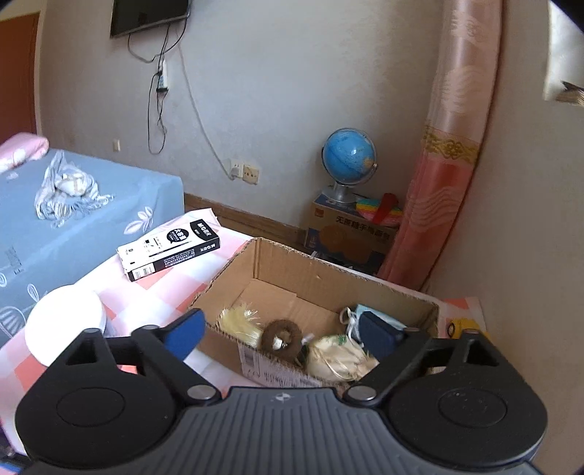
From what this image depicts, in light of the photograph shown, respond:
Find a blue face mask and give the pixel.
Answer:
(365, 309)

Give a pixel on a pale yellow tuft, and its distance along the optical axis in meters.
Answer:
(238,322), 0.286 meters

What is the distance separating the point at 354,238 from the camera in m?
0.97

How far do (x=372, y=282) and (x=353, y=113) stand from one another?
91.9cm

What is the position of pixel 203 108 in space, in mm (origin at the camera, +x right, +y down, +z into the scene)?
(-402, -725, 1208)

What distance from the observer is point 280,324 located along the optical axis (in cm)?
27.5

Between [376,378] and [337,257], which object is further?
[337,257]

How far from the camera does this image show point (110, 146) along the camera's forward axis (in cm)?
163.1

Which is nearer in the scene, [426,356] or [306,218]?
[426,356]

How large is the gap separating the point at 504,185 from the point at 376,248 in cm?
58.5

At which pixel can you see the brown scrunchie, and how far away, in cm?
(281, 335), 26.8 cm

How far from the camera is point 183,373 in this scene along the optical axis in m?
0.06

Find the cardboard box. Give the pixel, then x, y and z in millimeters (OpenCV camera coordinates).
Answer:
[292,270], at (11, 23, 320)

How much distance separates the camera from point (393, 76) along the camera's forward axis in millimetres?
819

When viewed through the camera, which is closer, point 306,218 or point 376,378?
point 376,378

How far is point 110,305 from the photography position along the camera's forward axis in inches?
11.79

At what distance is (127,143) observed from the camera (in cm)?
154.5

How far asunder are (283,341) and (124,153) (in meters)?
1.92

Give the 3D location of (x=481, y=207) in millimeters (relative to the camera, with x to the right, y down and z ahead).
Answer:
(439, -97, 482)

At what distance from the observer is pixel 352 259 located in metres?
1.02

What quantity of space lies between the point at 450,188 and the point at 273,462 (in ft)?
2.43
